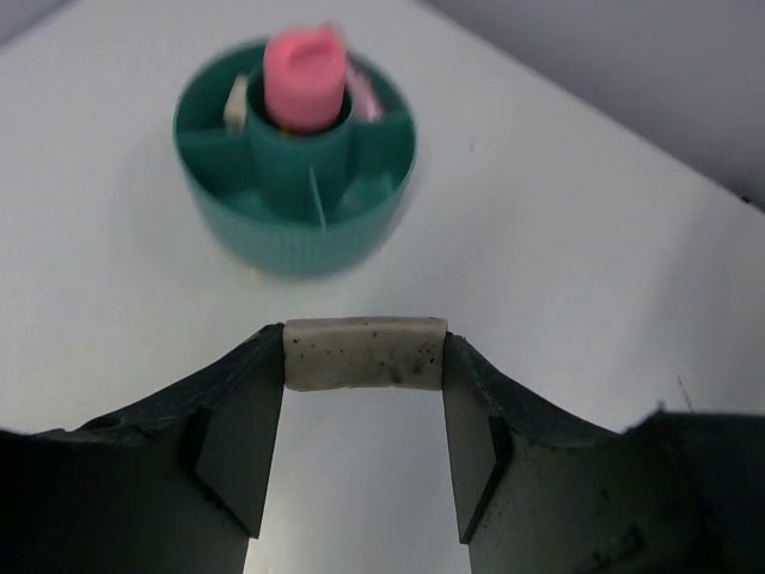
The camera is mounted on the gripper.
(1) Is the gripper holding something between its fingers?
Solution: Yes, it is holding a pale block with dark specks.
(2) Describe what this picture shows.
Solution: A dark gripper holds a pale, speckled block above a white surface, with a blurry green divided container holding a pink object behind it.
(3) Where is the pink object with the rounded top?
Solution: in the middle of the green container
(4) fingers to the white block near x=365, y=353 how far
Solution: Approximately 0.3 inches.
